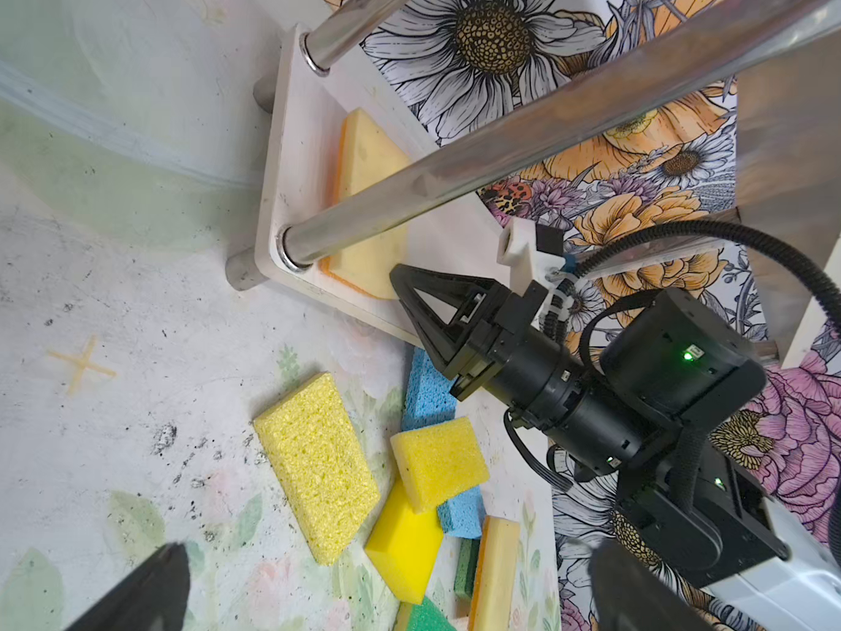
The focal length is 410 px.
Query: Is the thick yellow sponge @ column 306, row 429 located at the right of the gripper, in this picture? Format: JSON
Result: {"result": false}
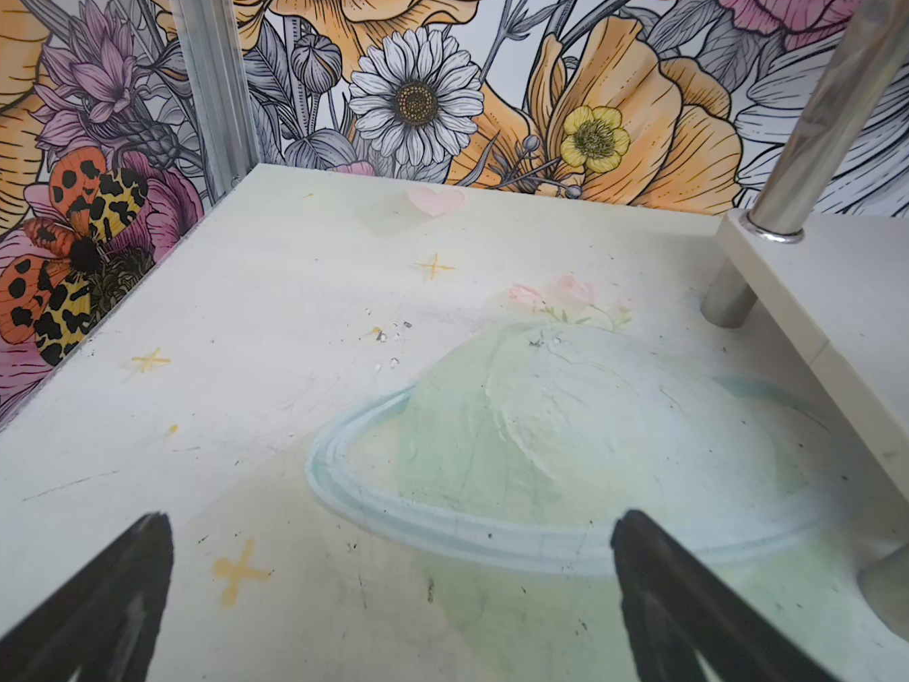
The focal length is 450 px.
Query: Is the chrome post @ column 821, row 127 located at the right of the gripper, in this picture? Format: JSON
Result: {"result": true}
